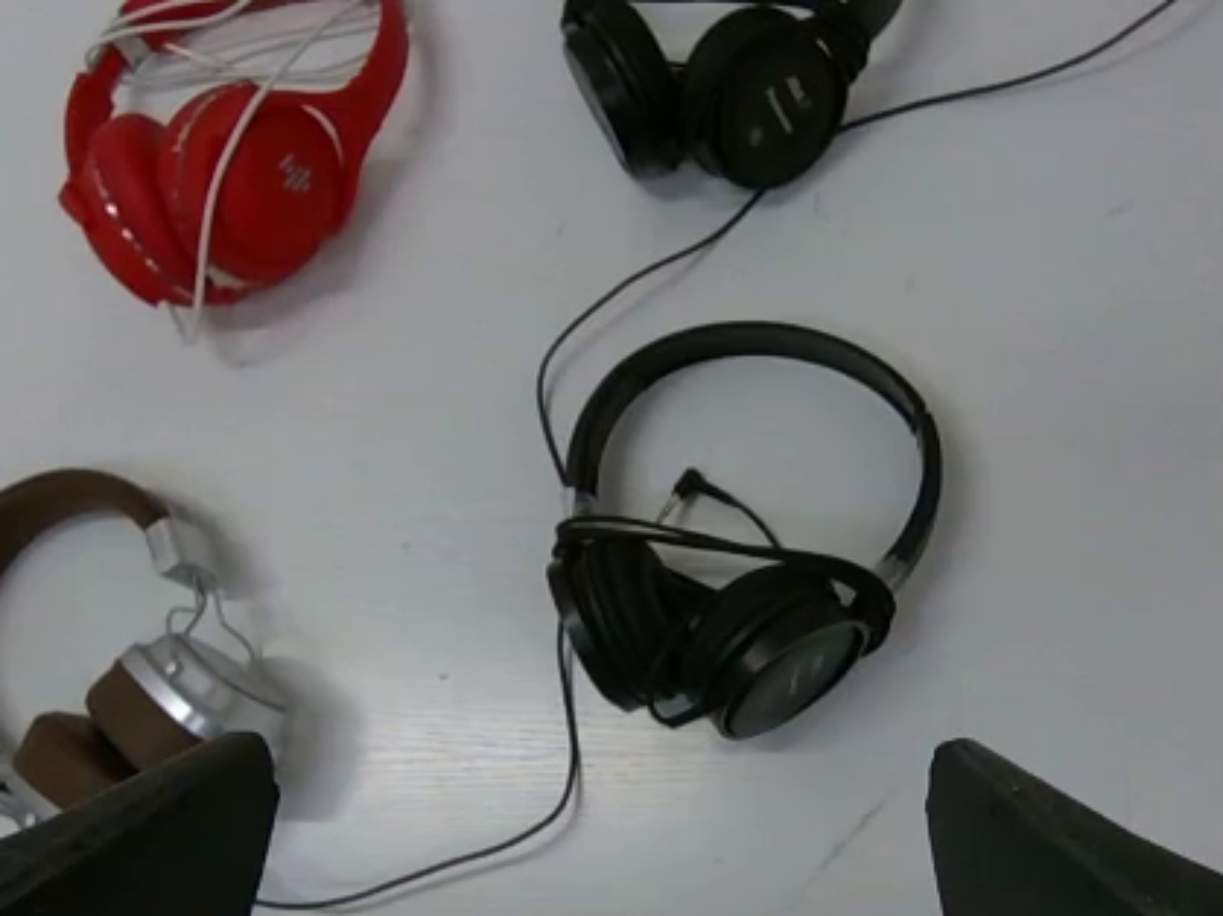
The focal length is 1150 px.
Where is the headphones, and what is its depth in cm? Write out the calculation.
Location: (751, 106)
Edges: (567, 56), (868, 56)
Apparent size = 868 − 567 = 301 px
Physical size ≈ 12.4 cm
Distance = focal length × physical size ÷ apparent size = 1150 × 12.4 ÷ 301 = 47.4 cm
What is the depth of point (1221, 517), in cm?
42.8
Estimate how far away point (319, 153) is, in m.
0.509
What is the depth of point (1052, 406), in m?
0.452
